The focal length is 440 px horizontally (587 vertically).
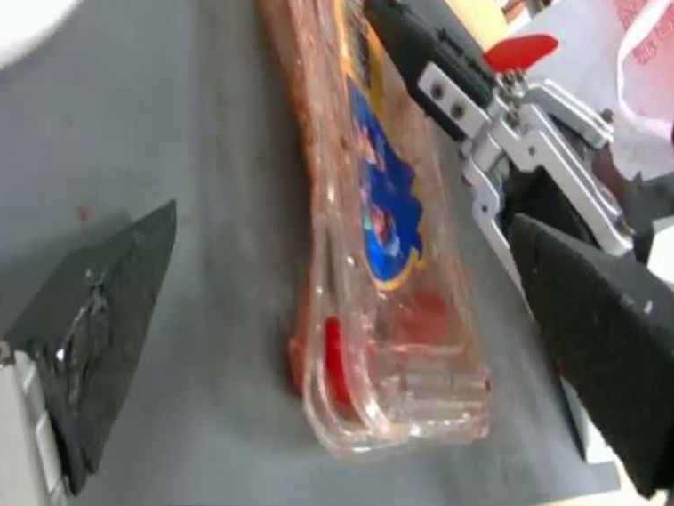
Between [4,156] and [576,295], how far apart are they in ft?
0.468

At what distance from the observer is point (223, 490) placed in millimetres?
128

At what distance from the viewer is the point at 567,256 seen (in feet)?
0.340

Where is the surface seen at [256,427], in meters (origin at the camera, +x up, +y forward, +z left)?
(-0.043, 0.143, 0.027)

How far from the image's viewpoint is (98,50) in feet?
0.448

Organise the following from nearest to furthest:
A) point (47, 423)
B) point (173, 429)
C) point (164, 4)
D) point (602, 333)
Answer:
1. point (47, 423)
2. point (602, 333)
3. point (173, 429)
4. point (164, 4)

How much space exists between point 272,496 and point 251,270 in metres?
0.059

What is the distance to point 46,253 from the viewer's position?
10.8 centimetres

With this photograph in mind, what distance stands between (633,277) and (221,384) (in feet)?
0.364

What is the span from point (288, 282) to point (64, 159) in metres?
0.086

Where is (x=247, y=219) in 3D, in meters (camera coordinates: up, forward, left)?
(0.010, 0.167, 0.035)

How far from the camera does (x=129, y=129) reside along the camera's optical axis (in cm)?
13.7

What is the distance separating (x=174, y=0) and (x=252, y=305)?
0.326 ft

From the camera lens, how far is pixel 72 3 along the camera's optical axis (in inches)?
5.27

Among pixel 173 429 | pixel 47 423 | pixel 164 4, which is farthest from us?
pixel 164 4

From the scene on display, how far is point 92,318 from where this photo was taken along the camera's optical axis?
84 millimetres

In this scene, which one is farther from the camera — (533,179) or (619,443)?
(533,179)

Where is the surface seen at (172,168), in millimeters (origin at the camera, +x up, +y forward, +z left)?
(22, 146, 58)

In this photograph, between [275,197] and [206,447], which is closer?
[206,447]

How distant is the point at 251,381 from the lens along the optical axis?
0.147 meters

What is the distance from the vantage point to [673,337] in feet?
0.263

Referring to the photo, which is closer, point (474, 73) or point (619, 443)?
point (619, 443)

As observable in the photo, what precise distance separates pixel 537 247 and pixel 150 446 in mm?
109
